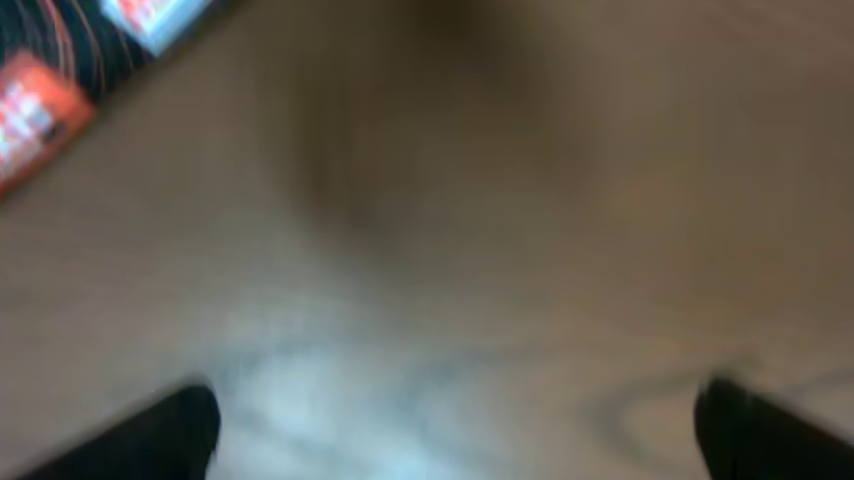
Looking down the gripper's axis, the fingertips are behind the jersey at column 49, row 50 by 0.129 meters.
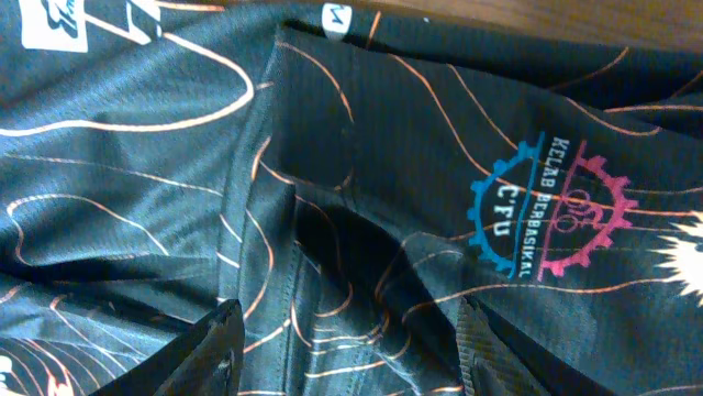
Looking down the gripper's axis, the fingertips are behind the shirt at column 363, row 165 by 0.032 meters.
